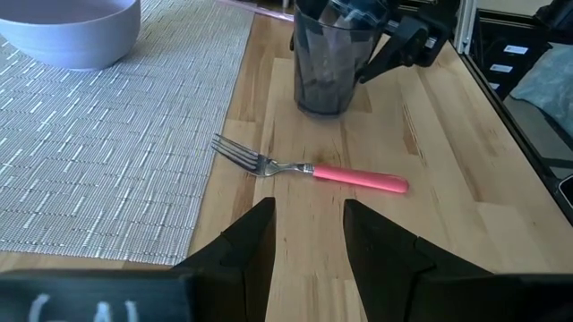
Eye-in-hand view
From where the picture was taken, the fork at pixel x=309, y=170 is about 0.28 m away.
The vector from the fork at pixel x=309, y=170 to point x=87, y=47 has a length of 0.27 m.
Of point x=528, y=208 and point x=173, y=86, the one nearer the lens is point x=528, y=208.
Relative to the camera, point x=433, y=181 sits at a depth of 0.30 m.
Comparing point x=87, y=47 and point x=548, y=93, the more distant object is point x=548, y=93.
